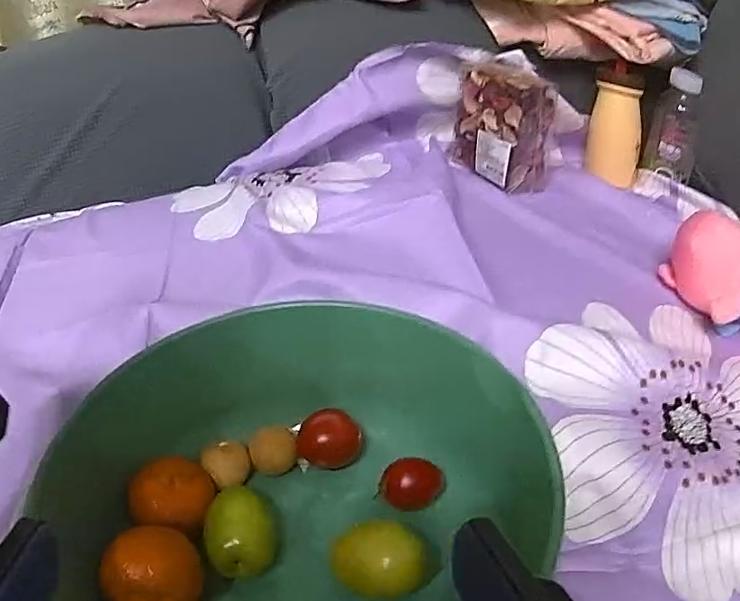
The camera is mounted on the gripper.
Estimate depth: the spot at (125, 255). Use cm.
~47cm
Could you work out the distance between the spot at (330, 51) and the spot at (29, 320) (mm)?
~428mm
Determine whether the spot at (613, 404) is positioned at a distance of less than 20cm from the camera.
No
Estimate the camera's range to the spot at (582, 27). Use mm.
~570mm
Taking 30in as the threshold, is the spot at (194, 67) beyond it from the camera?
No
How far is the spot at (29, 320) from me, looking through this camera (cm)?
~39cm
